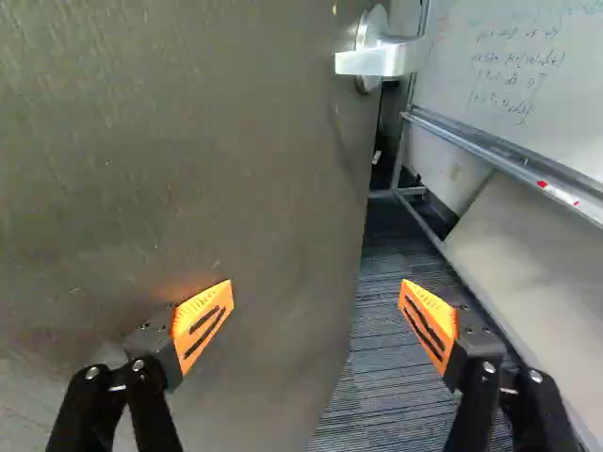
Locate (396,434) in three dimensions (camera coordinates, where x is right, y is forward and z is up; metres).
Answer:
(0.287, 0.729, -0.664)

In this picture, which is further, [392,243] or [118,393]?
[392,243]

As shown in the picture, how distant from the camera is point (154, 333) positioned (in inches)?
4.63

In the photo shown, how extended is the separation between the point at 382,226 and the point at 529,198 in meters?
0.810

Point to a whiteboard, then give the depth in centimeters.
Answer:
(509, 84), 75.2 centimeters

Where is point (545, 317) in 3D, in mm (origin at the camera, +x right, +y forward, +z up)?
(881, 810, -309)

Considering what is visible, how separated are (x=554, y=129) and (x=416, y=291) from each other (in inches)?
34.48

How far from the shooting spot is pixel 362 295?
1160 mm

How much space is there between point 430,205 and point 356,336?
1.295 meters

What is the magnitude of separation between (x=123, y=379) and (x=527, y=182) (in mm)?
977

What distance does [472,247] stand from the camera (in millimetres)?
1158

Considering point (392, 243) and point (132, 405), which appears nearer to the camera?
point (132, 405)

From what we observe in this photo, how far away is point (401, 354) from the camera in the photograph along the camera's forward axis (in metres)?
0.925

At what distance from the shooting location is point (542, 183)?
64.1cm

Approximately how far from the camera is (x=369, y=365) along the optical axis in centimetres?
90.0

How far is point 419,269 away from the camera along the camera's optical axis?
1.272m

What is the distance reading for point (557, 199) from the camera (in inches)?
23.29

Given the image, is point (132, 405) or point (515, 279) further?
point (515, 279)
